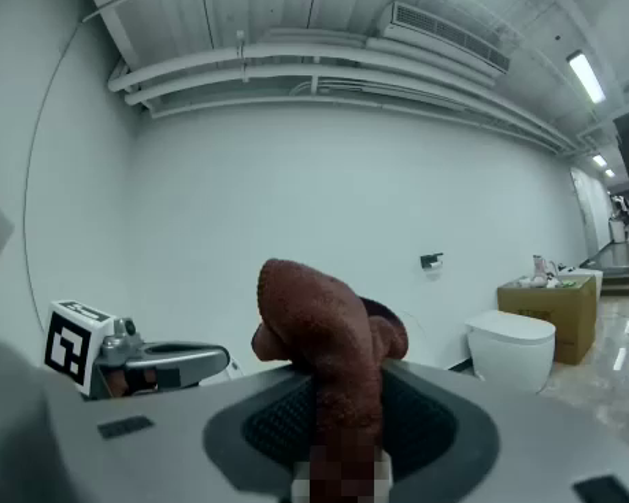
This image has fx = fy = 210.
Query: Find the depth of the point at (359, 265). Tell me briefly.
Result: Looking through the camera, the point at (359, 265) is about 1.44m away.
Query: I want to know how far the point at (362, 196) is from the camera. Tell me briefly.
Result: The estimated depth of the point at (362, 196) from the camera is 1.51m.
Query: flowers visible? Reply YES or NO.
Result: NO.
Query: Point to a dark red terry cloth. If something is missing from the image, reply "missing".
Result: (325, 320)
